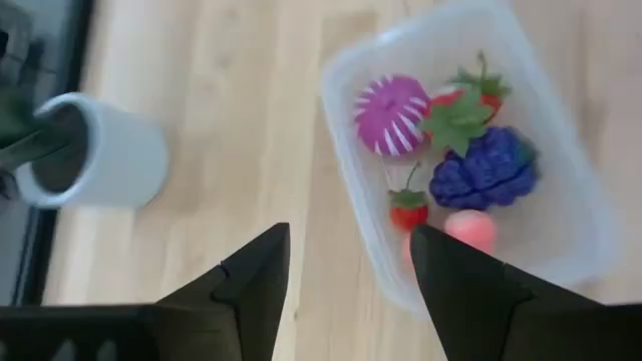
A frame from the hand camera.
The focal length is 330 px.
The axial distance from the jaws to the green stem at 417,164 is 134 mm.
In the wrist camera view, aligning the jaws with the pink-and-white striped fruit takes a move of 34 mm to the right and 34 mm up.
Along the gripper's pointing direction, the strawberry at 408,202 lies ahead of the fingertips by 107 mm.
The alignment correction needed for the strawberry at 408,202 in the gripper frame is 47 mm to the right and 32 mm down.
